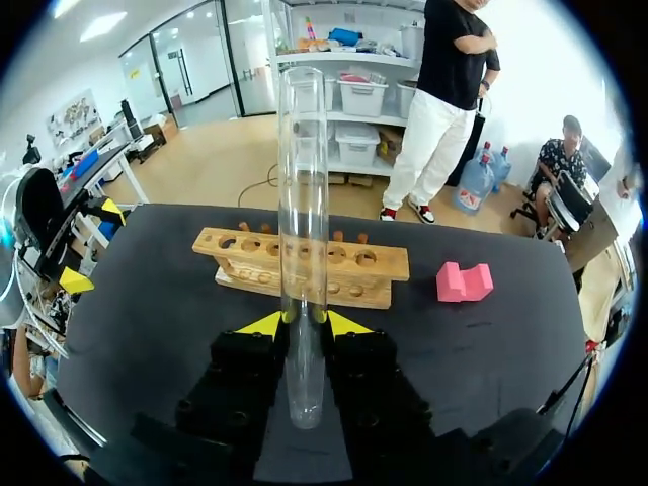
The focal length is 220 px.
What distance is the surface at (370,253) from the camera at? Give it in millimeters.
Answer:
Approximately 209 millimeters.
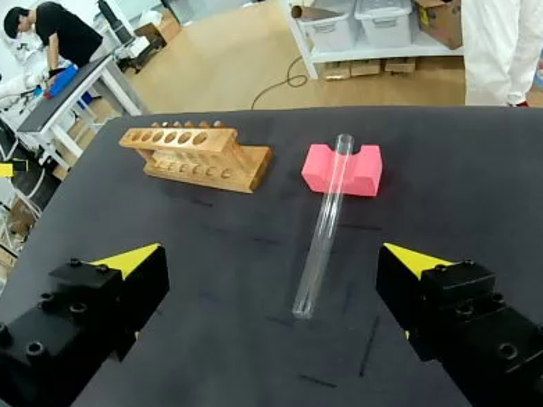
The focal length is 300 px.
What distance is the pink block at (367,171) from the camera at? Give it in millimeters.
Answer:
Approximately 284 millimeters.
